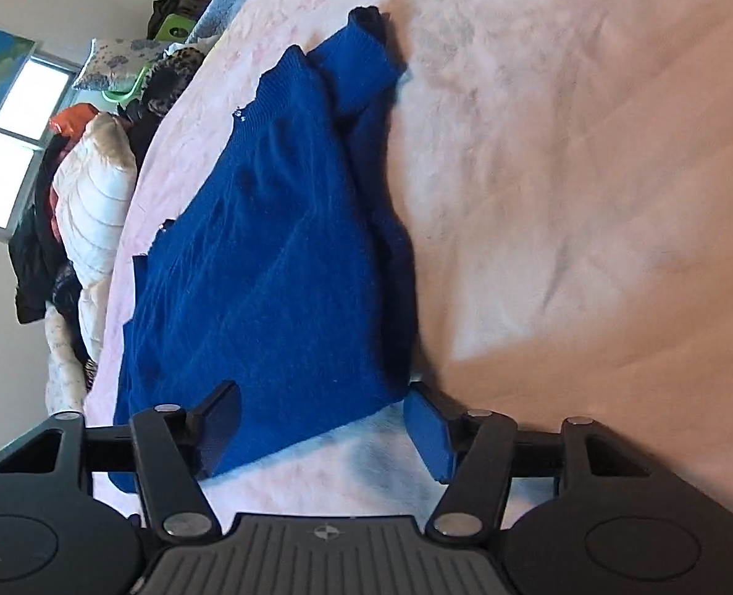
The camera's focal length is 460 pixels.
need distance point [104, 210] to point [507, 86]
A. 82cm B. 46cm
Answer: A
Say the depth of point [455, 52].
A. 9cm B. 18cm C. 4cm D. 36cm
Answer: B
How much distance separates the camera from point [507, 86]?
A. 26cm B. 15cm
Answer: B
